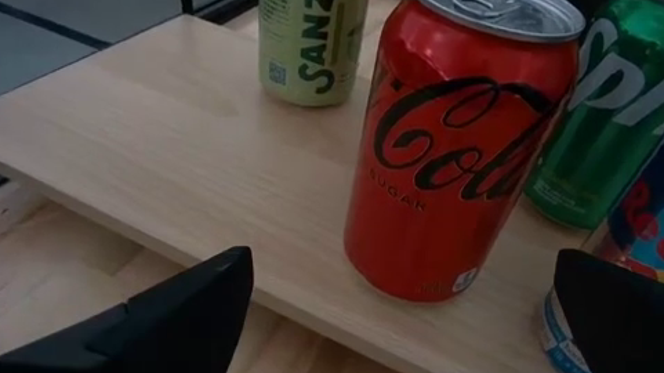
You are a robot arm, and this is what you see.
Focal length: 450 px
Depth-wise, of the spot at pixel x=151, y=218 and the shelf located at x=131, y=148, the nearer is the spot at pixel x=151, y=218.
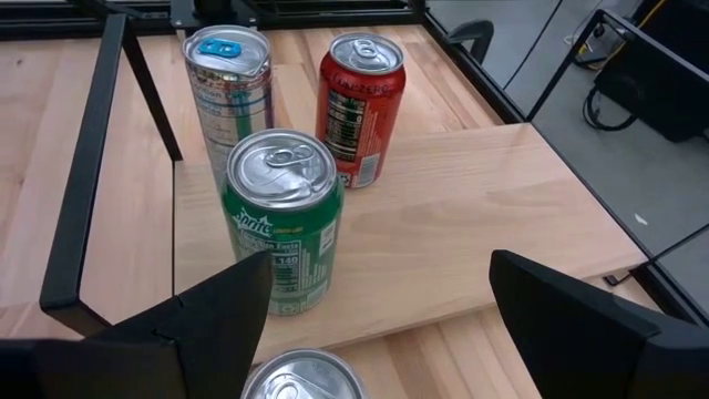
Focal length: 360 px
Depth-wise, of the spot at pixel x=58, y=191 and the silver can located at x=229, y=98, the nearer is the silver can located at x=229, y=98.
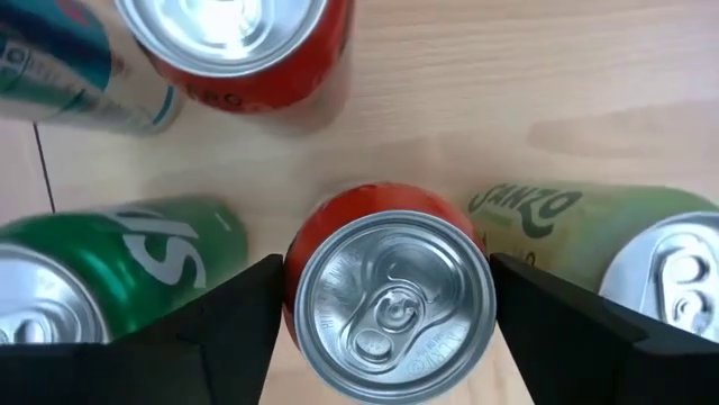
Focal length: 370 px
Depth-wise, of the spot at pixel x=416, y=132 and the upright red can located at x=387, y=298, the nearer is the upright red can located at x=387, y=298.
